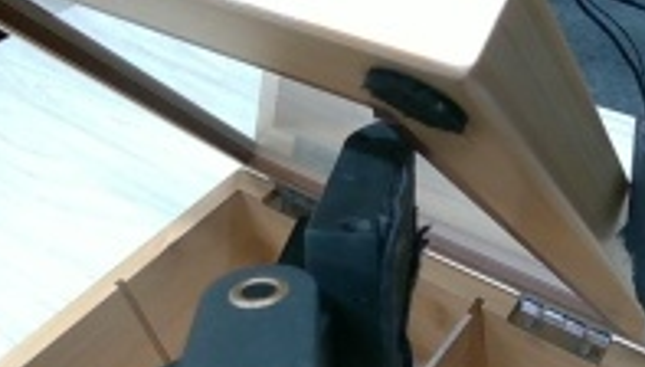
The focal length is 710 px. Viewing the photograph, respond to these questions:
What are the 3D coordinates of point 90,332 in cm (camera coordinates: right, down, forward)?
(-9.4, 6.1, 32.6)

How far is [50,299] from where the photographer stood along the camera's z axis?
17.42 inches

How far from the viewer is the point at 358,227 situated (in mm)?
74

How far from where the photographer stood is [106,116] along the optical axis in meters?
0.57

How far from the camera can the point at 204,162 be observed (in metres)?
0.51

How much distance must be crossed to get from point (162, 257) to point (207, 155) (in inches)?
7.12

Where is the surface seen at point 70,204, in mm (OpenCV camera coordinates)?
(-158, 12, 501)

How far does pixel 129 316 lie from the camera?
33.8 cm

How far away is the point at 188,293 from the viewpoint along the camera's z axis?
0.36 meters

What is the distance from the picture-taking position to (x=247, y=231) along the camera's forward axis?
37.1cm

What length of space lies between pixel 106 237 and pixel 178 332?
0.13 metres

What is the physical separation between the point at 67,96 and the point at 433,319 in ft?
1.32

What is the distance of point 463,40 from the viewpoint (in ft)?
0.20

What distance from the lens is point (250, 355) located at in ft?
0.21

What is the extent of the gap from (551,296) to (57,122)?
0.43 m

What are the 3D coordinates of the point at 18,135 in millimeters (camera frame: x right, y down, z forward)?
(-218, -37, 573)
